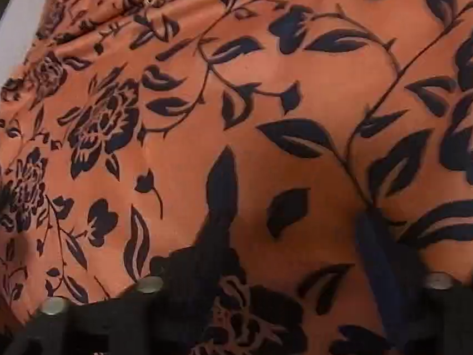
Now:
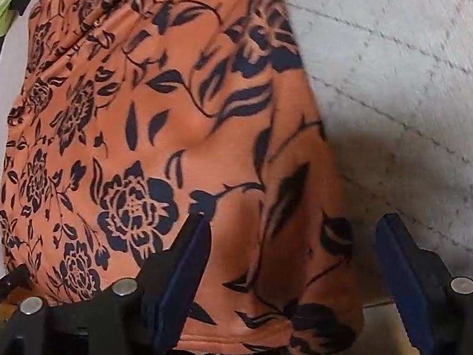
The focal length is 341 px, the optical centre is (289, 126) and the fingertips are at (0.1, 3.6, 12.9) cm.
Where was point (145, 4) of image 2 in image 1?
out of view
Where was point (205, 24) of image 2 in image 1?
[372, 64]
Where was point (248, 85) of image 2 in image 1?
[472, 195]
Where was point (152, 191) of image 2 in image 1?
[260, 305]
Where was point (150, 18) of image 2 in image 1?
[255, 20]
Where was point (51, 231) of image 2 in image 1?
[43, 271]
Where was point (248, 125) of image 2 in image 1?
[464, 254]
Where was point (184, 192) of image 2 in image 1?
[327, 322]
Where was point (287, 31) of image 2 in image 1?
out of view
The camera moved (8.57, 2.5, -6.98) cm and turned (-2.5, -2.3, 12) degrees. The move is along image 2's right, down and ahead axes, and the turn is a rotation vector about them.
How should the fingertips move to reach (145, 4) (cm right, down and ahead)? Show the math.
Match in image 1: out of view, so can't triangulate
Estimated depth ~ 25.9 cm
Right of the camera ~ -12.2 cm
Down from the camera ~ -10.4 cm
Offset = (right, down, depth) - fingertips = (-12.2, -10.4, 25.9) - (0.1, 3.6, 12.9) = (-12.3, -14.0, 13.0) cm
Would closing now pinch that exact spot? no
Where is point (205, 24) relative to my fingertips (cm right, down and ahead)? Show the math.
Match in image 1: (372, 64)
Lens distortion: small
Without the rotation = (372, 64) rotated by (2.5, 2.3, -12) degrees = (371, 30)
Shift in x = 371 - 205 = 166 px
Pixels from centre = 371 - 289 = 82 px
Depth = (focal length * move right - pixels from centre * move ahead) / shift = (341 * 8.57 - 82 * (-6.98)) / 166 = (2922.37 - (-572.36)) / 166 = 3494.73 / 166 = 21.1 cm
Right of the camera ~ -5.4 cm
Down from the camera ~ -6.7 cm
Offset = (right, down, depth) - fingertips = (-5.4, -6.7, 21.1) - (0.1, 3.6, 12.9) = (-5.5, -10.3, 8.2) cm
Would closing now pinch that exact spot? no
